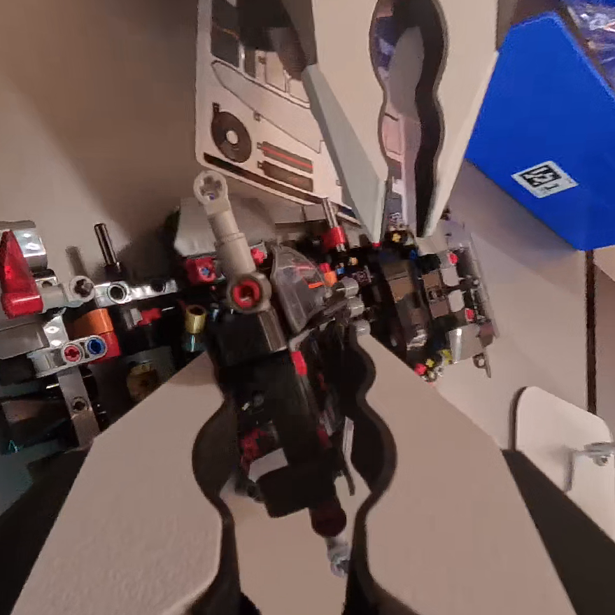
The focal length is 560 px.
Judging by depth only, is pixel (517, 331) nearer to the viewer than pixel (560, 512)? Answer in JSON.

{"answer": false}

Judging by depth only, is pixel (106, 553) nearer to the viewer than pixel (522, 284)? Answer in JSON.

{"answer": true}

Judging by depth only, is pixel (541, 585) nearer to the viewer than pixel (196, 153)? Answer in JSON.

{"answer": true}

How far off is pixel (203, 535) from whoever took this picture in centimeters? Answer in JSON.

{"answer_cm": 7}

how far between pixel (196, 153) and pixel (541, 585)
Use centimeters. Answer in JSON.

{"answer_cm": 24}

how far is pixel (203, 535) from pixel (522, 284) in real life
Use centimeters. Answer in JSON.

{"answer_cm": 42}

